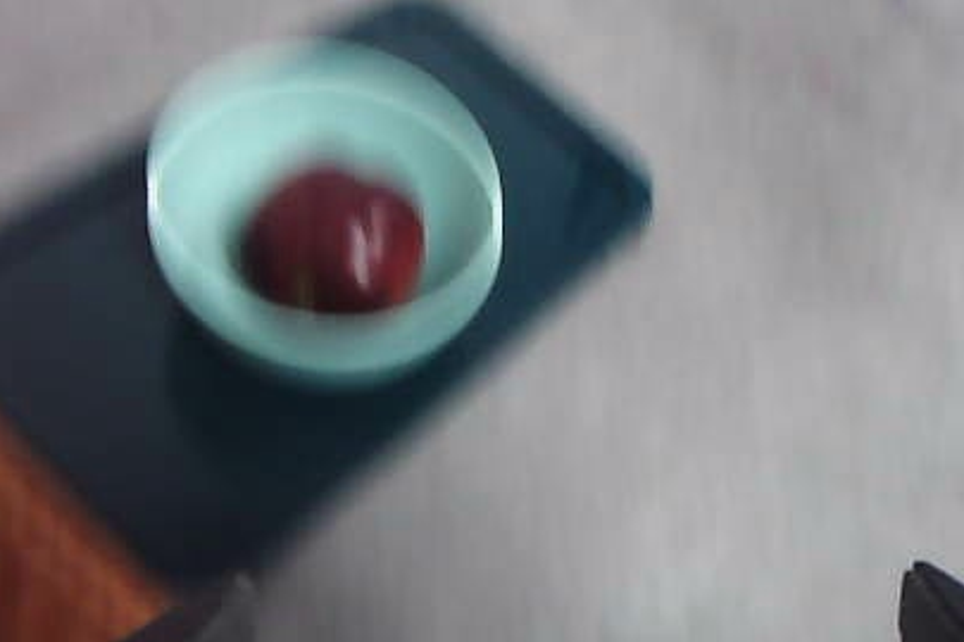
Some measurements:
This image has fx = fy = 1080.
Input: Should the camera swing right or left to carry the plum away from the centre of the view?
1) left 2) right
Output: 2)
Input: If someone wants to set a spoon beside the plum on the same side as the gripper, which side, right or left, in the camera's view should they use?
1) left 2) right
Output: 2)
